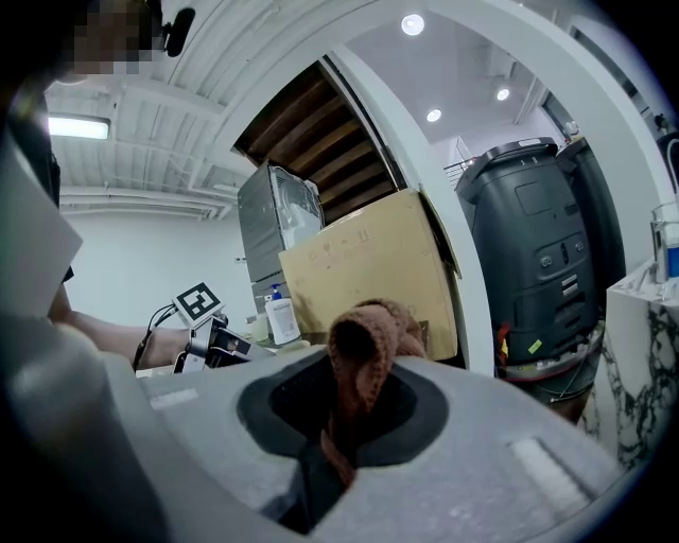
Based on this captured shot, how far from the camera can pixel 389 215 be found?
0.40m

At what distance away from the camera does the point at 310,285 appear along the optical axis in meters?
0.55

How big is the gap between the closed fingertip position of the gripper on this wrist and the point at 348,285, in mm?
374

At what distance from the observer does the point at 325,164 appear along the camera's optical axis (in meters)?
1.75

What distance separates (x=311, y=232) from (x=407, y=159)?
2.549 feet

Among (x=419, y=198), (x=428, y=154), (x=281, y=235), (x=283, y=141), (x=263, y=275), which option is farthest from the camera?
(x=283, y=141)

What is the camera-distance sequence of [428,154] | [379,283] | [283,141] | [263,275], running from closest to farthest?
1. [379,283]
2. [428,154]
3. [263,275]
4. [283,141]

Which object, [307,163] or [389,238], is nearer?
[389,238]

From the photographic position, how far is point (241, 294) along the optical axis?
2.40 meters

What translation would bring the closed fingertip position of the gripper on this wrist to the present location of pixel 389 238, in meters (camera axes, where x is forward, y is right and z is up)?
(0.298, 0.128, 0.130)

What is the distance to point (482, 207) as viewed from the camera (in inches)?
21.83

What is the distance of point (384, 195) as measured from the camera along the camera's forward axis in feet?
6.25

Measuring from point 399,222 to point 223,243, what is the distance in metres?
2.92

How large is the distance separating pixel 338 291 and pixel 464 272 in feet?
1.40

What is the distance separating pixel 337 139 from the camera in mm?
1413

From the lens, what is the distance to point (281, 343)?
19.09 inches

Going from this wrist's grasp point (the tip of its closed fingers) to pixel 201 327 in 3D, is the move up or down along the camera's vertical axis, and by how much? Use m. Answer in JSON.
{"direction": "down", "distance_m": 0.032}

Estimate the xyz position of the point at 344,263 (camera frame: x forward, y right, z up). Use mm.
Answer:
(473, 3, 12)

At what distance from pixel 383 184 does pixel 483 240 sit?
1.59 m

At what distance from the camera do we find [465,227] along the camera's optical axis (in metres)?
0.46

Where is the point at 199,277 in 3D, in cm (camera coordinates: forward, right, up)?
(189.8, -210.0, -14.4)

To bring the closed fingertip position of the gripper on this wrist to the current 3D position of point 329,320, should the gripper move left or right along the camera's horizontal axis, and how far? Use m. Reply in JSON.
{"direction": "left", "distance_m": 0.040}

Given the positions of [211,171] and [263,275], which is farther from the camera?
[211,171]

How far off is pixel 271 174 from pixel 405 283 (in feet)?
3.76

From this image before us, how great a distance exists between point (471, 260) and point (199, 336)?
0.70 m

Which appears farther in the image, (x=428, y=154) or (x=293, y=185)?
(x=293, y=185)

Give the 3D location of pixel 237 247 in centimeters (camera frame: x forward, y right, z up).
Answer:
(252.6, -187.1, 35.1)
